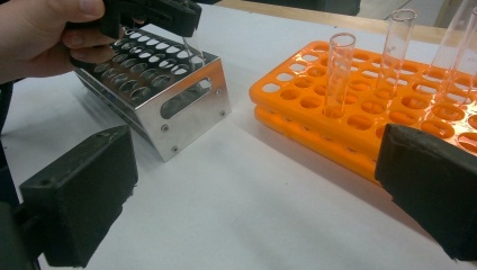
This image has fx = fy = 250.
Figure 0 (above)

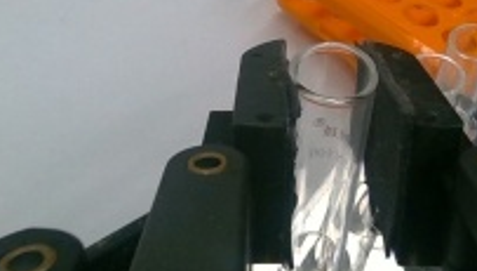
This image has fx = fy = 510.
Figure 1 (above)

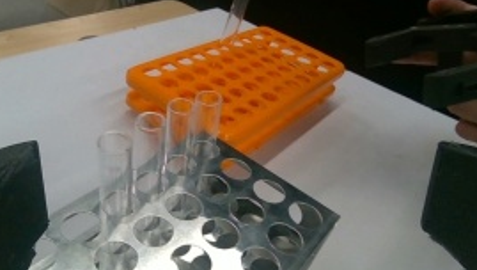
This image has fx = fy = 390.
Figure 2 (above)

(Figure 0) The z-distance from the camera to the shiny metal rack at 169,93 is 226mm.
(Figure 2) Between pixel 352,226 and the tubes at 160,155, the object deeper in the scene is pixel 352,226.
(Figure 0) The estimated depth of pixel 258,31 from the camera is 455mm.
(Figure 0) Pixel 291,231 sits 187mm from the camera.
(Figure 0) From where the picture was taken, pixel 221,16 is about 544mm away.
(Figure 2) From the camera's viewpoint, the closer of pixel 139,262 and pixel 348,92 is pixel 139,262.
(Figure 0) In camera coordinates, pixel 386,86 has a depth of 204mm.
